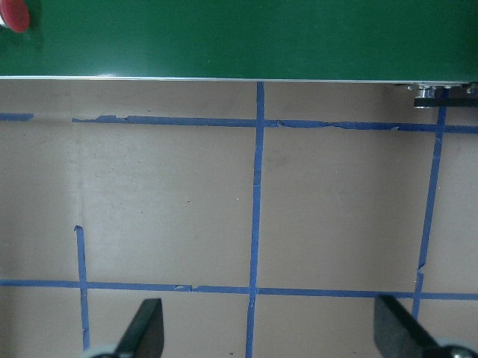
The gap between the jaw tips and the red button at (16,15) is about 15.4 inches.
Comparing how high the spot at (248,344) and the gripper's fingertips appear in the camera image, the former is lower.
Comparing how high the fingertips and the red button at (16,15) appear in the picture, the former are lower.
